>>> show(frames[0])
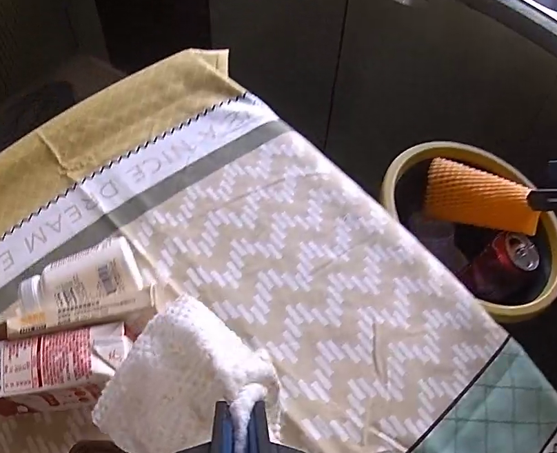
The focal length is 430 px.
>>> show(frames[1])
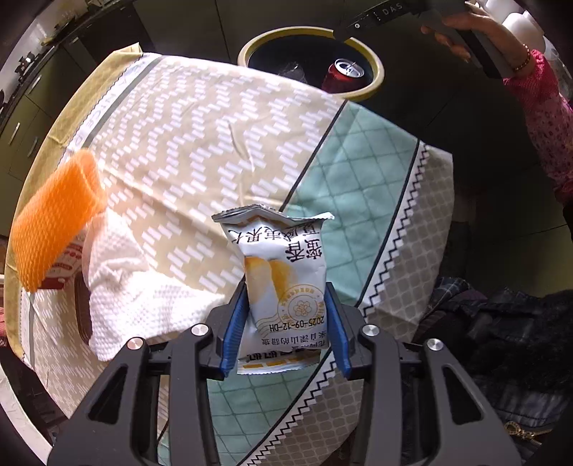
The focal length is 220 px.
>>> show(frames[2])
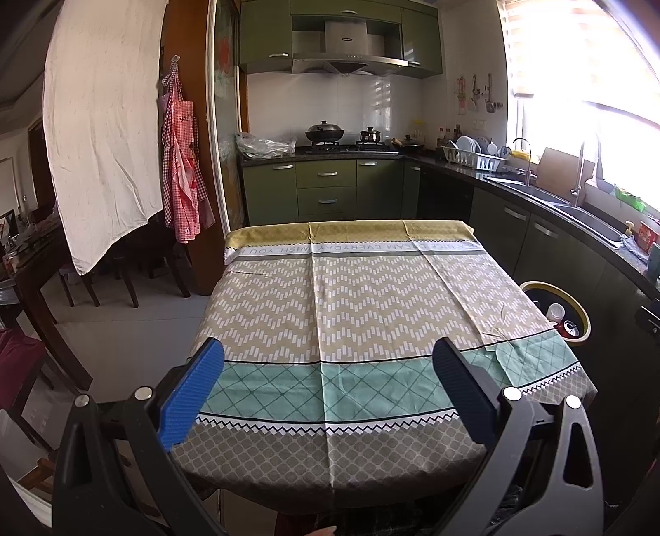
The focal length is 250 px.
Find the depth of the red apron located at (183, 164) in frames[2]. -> Roughly 1078 mm.
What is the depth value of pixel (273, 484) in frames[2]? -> Roughly 168 mm.
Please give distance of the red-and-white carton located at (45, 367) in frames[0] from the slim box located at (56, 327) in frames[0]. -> Roughly 25 mm.
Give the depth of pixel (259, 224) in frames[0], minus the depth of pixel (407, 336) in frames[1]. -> 193 mm.
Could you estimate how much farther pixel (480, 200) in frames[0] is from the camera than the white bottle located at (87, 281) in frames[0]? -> Roughly 192 mm.
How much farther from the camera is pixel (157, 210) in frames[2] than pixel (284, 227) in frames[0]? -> 707 mm.
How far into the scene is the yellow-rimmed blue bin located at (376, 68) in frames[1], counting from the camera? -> Roughly 253 mm.
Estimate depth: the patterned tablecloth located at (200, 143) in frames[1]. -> Roughly 177 mm.
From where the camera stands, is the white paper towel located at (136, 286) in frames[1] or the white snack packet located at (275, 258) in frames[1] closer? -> The white snack packet.
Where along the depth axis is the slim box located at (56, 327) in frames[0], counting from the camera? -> Roughly 221 mm.
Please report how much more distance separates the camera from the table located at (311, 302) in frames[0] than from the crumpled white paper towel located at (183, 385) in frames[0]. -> Roughly 167 mm.
